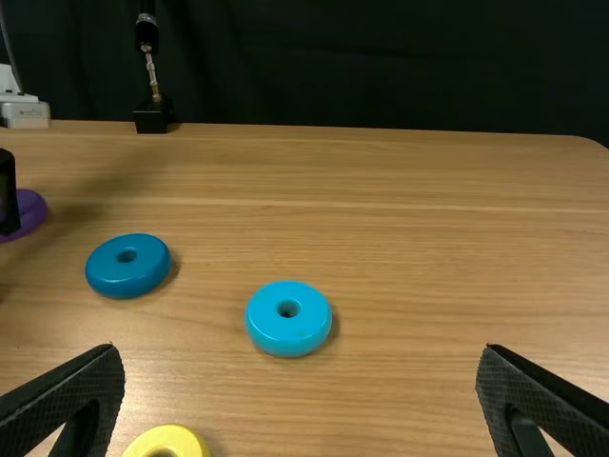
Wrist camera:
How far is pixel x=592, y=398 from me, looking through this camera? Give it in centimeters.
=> 6.4 centimeters.
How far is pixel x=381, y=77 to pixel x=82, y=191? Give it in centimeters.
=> 50.5 centimeters.
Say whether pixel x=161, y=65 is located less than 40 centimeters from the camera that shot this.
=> No.
